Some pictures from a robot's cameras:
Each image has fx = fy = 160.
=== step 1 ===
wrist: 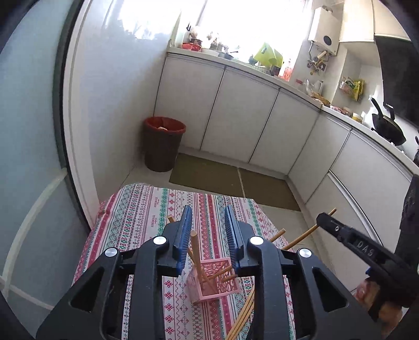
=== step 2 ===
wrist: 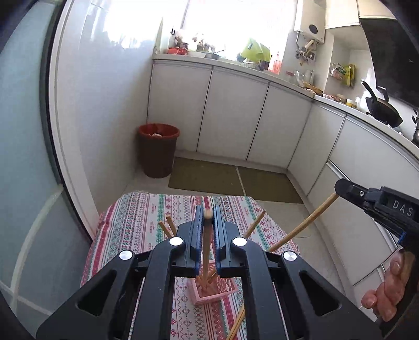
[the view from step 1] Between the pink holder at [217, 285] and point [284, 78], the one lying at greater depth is point [284, 78].
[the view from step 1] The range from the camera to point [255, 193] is 1.13 m.
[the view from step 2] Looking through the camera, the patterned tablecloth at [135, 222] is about 0.42 m away.
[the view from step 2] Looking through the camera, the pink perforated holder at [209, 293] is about 0.26 m away.
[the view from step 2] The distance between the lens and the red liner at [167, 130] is 1.05 m.
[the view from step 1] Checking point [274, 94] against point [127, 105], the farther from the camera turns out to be point [274, 94].
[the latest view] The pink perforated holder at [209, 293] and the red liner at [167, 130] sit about 0.99 m from each other.
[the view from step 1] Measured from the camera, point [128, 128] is 0.72 m away.
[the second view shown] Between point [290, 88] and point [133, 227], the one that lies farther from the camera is point [290, 88].
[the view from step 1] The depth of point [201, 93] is 1.00 m.
